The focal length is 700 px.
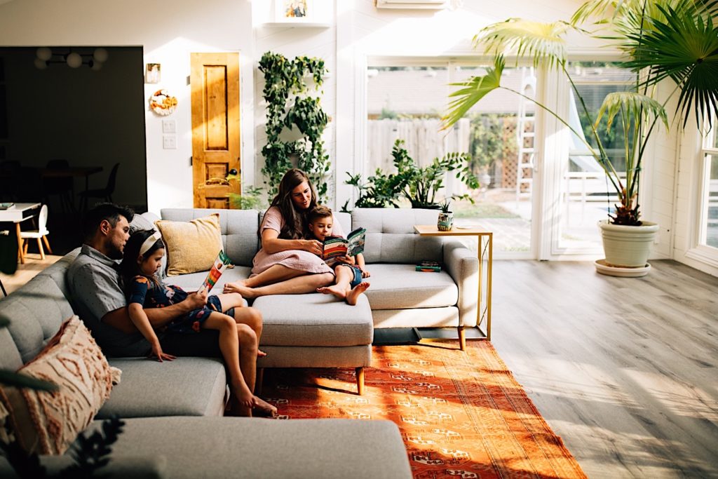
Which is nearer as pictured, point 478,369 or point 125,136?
point 478,369

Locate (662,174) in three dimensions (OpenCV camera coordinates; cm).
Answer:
(306, -66, 711)

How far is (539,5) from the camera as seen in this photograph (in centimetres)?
682

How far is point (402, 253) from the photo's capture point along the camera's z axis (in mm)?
4742

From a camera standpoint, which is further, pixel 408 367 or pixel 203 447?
pixel 408 367

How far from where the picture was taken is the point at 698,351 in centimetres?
426

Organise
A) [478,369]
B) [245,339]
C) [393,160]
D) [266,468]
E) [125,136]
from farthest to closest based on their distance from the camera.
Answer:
[125,136] > [393,160] > [478,369] > [245,339] > [266,468]

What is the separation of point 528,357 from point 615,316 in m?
1.24

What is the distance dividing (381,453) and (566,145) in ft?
18.6

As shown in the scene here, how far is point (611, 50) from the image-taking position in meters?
6.90

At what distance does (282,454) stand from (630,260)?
17.0 ft

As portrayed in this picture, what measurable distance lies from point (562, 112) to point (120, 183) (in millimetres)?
7125

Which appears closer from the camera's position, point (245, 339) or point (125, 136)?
point (245, 339)

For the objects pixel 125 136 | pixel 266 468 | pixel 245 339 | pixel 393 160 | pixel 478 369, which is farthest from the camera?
pixel 125 136

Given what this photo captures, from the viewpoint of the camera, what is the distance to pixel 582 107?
7066mm

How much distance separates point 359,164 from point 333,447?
5029 mm

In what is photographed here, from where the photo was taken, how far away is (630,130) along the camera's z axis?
7133 millimetres

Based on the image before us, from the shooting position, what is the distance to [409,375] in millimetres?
3859

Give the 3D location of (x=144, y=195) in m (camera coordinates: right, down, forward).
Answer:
(-3.42, -0.70, 11.21)

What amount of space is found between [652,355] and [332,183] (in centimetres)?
357

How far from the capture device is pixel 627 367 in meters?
3.98

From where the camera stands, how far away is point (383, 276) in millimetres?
4352

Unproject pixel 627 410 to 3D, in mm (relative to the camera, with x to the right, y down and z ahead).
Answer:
(1284, 819, 3369)
